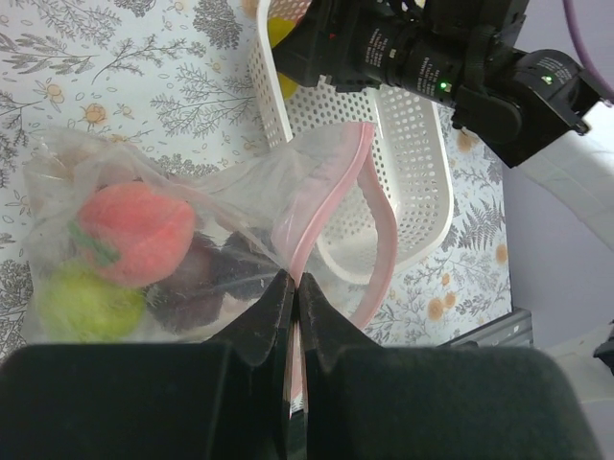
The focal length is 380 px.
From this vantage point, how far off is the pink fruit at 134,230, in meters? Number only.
0.249
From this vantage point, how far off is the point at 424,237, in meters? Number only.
0.514
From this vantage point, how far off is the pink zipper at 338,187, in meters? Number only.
0.155
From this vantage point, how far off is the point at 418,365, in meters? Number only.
0.032
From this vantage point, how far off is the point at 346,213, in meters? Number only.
0.523
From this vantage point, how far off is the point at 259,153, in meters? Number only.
0.462
